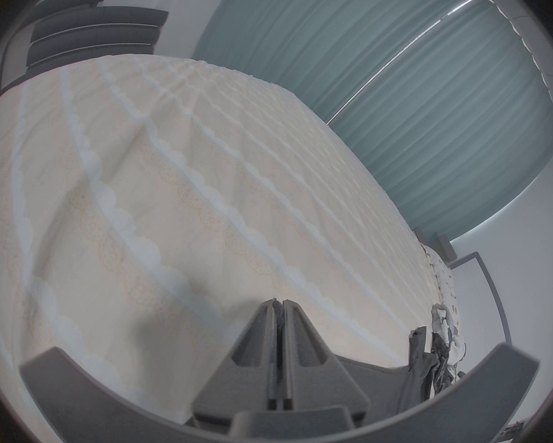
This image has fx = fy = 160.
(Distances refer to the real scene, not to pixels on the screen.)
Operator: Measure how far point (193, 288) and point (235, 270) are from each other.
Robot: around 3.7cm
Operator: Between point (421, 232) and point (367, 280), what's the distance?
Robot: around 166.1cm
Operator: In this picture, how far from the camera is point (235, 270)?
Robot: around 12.8cm
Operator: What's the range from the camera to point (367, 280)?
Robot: around 24.4cm
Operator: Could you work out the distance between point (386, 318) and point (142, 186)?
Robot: around 38.9cm
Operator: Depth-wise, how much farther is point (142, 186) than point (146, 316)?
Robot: around 3.6cm
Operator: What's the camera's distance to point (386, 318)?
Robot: around 22.7cm
